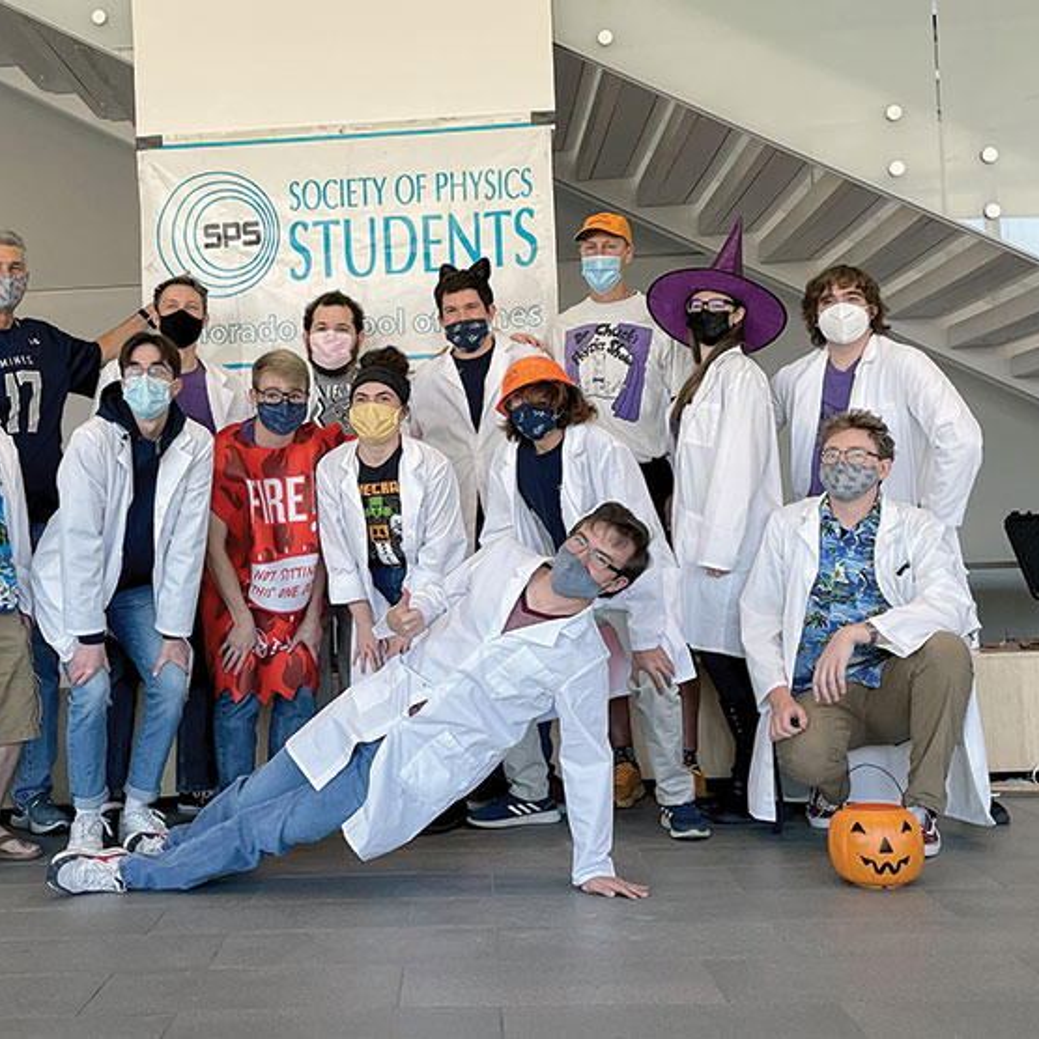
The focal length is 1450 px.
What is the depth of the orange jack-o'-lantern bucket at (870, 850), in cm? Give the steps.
Endpoints: (827, 845), (923, 845)
Actual span: about 22.6 cm
Span in the image = 923 - 827 = 96 px
Distance = focal length * actual span / span in the image = 1450 * 22.6 / 96 = 341.4 cm
